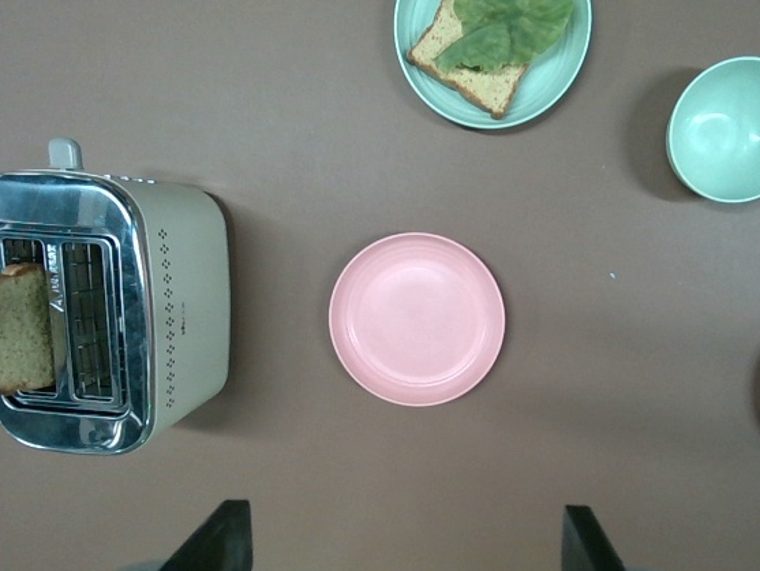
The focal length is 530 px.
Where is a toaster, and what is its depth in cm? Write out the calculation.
Location: (131, 249)
Edge pixels: (115, 175), (115, 454)
Size in pixels = 454 − 175 = 279 px
True size ≈ 25.1 cm
Depth = focal length × true size / size in pixels = 530 × 25.1 / 279 = 47.7 cm
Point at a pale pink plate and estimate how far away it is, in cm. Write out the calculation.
Location: (416, 303)
Edge pixels: (329, 319), (504, 319)
Size in pixels = 504 − 329 = 175 px
True size ≈ 19.9 cm
Depth = focal length × true size / size in pixels = 530 × 19.9 / 175 = 60.3 cm
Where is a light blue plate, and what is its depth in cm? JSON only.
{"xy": [550, 75], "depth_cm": 54.7}
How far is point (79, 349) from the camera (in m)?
0.474
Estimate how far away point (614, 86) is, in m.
0.555
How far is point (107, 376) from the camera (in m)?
0.482
